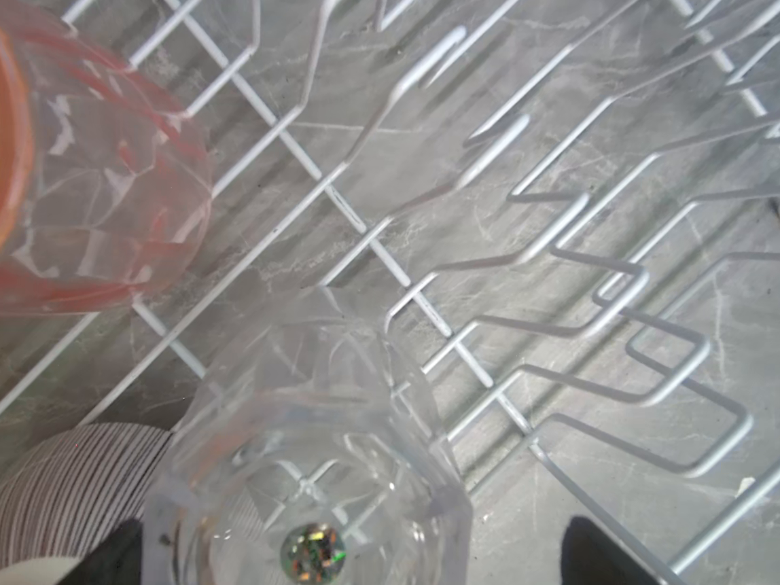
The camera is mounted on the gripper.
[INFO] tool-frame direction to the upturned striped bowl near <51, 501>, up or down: down
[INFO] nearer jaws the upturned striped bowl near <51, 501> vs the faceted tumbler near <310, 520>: faceted tumbler
